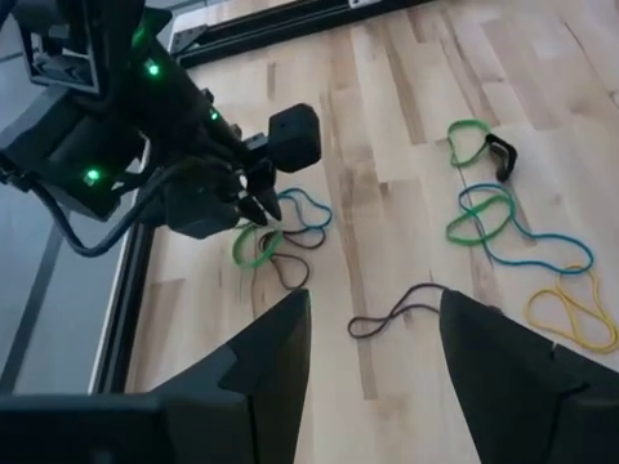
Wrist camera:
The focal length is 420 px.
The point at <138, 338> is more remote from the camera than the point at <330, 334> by 5.9 centimetres.
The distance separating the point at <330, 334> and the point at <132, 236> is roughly 26.4 centimetres.
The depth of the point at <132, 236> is 49.2 centimetres.
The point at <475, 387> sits 8.2 centimetres from the camera.
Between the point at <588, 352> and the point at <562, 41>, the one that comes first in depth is the point at <588, 352>.
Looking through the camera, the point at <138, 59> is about 28.8 centimetres away.
